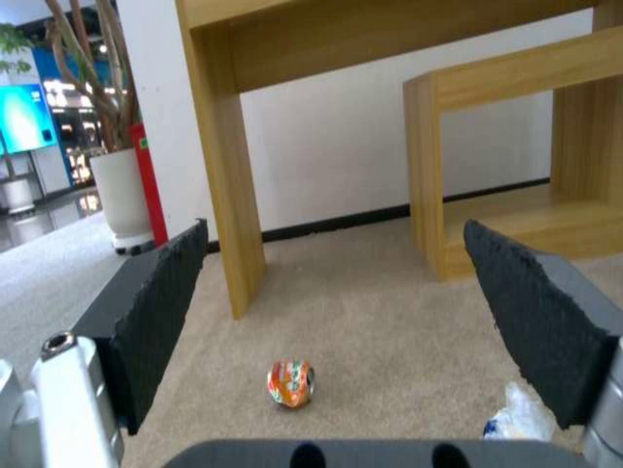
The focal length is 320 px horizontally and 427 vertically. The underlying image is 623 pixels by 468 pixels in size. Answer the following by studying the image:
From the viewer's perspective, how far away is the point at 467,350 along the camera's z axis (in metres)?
0.68

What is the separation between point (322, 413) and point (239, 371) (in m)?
0.25

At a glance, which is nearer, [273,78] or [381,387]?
[381,387]

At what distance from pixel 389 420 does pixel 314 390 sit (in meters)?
0.17

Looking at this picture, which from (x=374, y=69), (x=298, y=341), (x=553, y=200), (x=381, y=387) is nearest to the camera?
(x=381, y=387)

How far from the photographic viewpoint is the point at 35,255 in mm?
2419

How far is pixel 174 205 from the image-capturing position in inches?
61.93

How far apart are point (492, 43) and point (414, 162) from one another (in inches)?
24.92

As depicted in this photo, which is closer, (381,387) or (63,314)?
(381,387)

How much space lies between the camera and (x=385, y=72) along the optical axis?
140.1 centimetres

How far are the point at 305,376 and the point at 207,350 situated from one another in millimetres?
362

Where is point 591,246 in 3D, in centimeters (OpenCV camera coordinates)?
(79.7, 2.6, 88.1)

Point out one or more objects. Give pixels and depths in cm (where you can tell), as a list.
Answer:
- crumpled clear wrapper (519, 416)
- orange crumpled wrapper (291, 383): 64.4 cm

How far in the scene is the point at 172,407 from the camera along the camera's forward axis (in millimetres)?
718

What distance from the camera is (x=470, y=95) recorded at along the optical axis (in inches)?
33.11

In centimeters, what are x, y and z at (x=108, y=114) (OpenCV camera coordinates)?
(-115.8, -51.1, 176.7)

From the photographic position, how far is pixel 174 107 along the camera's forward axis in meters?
1.49

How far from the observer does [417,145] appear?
3.453 ft
